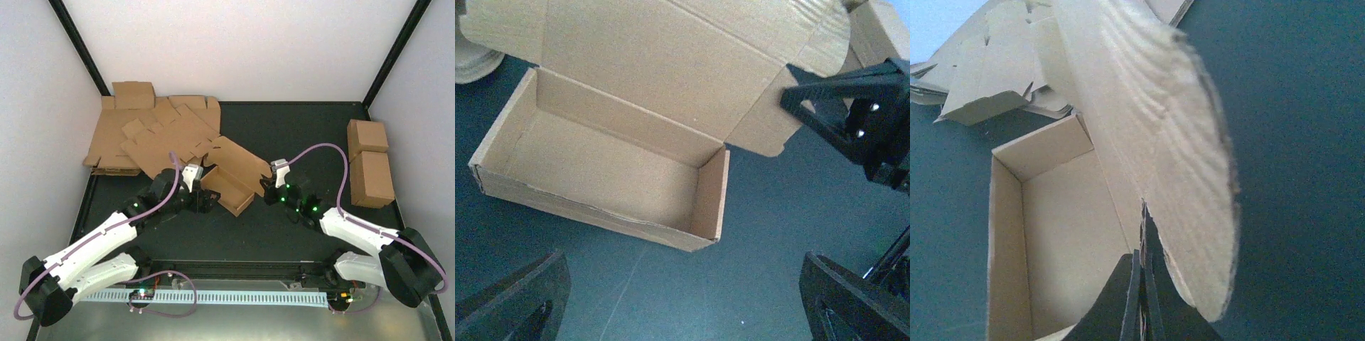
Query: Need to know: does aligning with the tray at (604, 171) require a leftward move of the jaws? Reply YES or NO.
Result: YES
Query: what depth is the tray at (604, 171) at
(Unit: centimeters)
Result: 26.3
